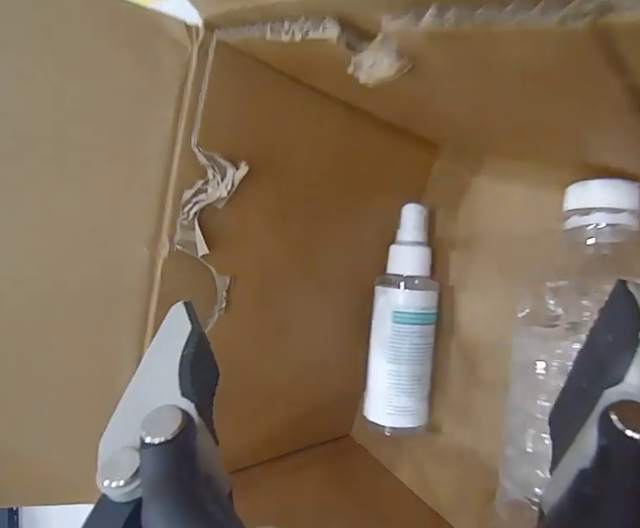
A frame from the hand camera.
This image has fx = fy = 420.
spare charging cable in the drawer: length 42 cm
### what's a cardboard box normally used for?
storing or shipping things

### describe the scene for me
The gripper is reaching into an open cardboard box with torn edges. Inside are a small labelled bottle and a larger clear plastic bottle, both with white tops. The gripper's two jaws are visible at the lower left and lower right.

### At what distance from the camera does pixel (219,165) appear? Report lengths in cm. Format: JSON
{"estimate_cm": 20}

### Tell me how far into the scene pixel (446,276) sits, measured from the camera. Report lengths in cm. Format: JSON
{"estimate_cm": 25}

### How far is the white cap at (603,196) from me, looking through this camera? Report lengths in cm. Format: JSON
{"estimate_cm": 15}

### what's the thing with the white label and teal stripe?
It's a small bottle with a white cap on top.

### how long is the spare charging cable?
The spare charging cable is 42 cm long.

